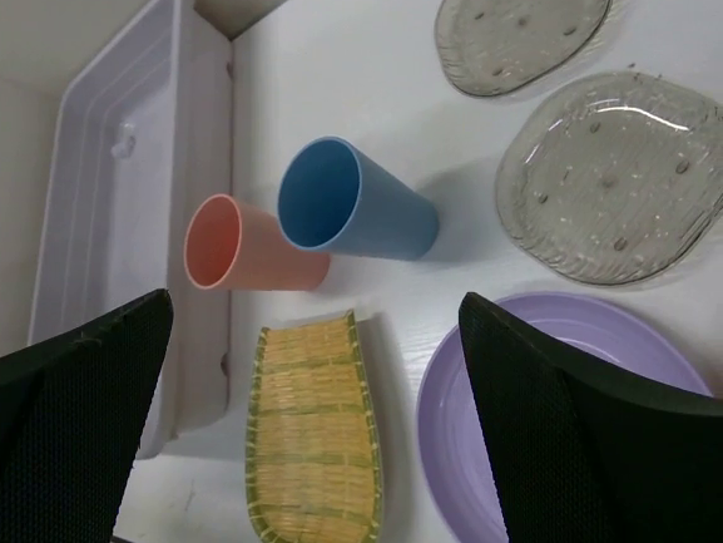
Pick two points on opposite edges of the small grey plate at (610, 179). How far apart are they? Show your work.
Physical span ~ 15.6 cm
Edge pixels: (609, 74), (609, 285)
Span in the image = 285 - 74 = 211 px
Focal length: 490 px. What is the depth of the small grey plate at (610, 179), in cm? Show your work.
Distance from the camera = focal length * physical span / span in the image = 490 * 15.6 / 211 = 36.2 cm
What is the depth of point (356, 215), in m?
0.336
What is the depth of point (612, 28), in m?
0.366
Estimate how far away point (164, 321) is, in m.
0.144
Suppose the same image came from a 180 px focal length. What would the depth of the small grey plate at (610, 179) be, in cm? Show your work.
Distance from the camera = focal length * physical span / span in the image = 180 * 15.6 / 211 = 13.3 cm
